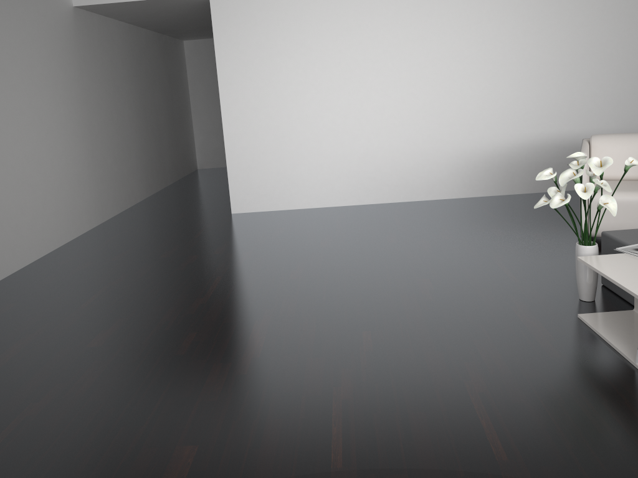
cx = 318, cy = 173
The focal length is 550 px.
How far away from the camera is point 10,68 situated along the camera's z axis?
4.45 m

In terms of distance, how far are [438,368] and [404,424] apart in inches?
17.0

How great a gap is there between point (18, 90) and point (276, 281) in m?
2.76

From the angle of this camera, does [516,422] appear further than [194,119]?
No

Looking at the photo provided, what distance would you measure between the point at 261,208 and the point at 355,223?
1.24 metres

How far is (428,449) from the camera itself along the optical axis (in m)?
1.85

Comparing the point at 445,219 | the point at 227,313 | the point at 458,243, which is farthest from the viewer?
the point at 445,219

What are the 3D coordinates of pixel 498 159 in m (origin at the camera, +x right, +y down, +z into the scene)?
(1.85, -0.15, 5.66)

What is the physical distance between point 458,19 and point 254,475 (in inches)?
186

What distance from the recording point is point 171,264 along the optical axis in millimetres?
4194

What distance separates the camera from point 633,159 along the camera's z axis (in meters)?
2.69

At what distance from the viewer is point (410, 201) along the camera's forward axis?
5.76m

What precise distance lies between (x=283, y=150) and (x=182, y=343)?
3140mm

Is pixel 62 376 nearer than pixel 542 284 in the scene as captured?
Yes

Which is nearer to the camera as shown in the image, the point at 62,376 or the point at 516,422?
the point at 516,422

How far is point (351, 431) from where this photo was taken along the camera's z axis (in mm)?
1976

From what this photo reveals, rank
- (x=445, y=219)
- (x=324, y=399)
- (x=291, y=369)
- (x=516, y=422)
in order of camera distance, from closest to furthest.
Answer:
(x=516, y=422)
(x=324, y=399)
(x=291, y=369)
(x=445, y=219)

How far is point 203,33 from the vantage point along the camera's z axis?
8684 millimetres

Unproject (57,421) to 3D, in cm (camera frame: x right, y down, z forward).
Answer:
(-104, 99, 219)

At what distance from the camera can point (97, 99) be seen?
599 centimetres

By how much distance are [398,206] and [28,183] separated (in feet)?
11.1

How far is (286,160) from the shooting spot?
5743 mm

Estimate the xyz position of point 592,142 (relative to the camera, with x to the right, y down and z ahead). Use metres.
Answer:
(2.15, -0.24, 4.32)
